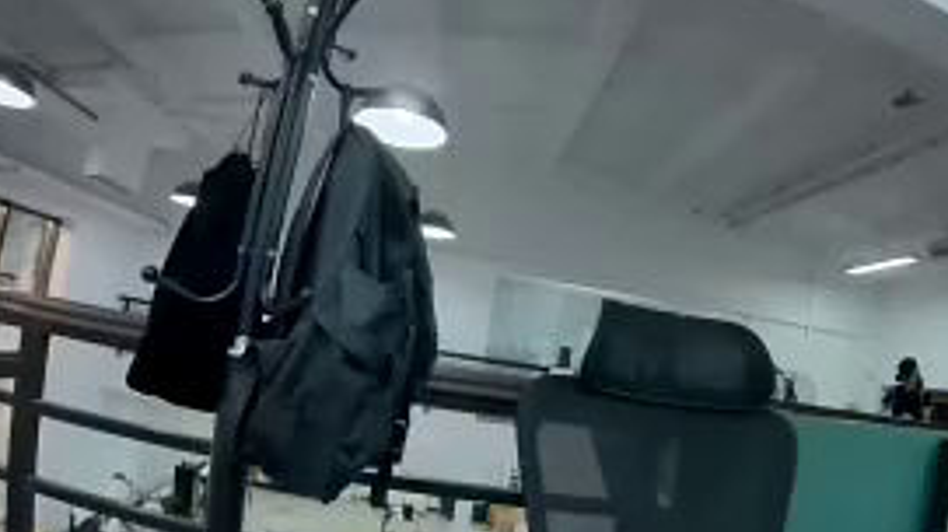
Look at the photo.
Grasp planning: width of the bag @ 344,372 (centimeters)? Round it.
approx. 19 centimeters
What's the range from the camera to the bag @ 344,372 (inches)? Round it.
approx. 20 inches
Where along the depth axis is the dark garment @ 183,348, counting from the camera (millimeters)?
approx. 595 millimeters
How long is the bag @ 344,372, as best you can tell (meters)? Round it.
approx. 0.39 meters
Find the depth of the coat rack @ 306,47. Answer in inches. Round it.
approx. 25 inches
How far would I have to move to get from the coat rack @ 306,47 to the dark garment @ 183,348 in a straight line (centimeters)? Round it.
approx. 42 centimeters
